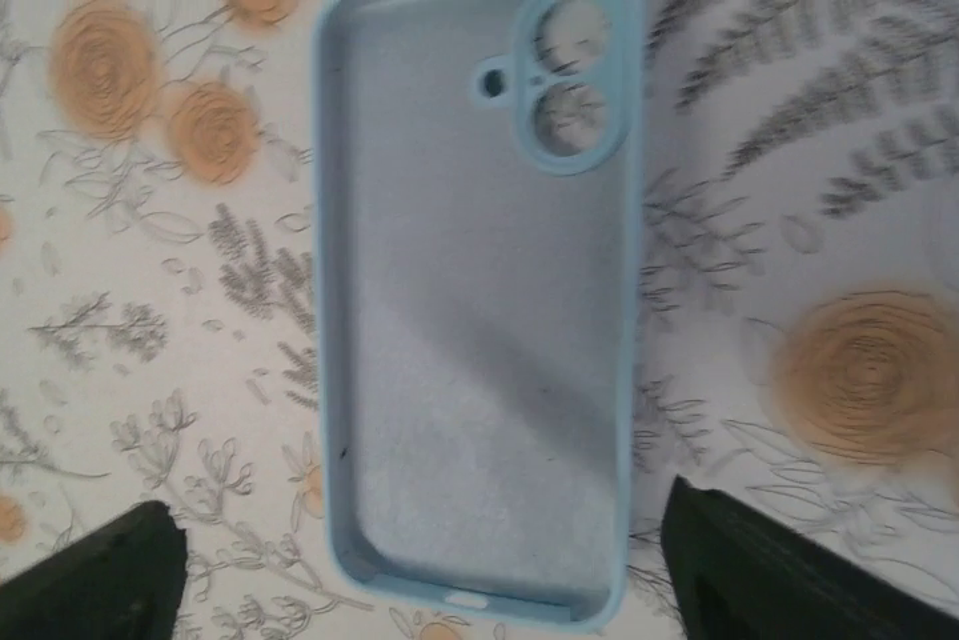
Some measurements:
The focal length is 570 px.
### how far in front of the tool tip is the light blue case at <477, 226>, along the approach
2.7 inches

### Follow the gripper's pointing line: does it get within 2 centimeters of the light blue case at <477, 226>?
no

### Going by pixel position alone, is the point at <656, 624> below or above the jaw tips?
below

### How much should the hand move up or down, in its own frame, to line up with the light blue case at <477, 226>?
up: 1.3 inches

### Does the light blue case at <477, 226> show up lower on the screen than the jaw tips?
no

